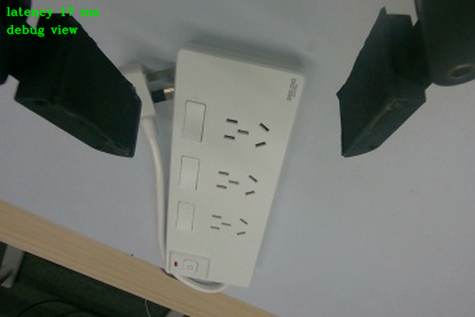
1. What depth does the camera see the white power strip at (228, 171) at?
224 millimeters
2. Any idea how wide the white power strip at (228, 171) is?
83 millimeters
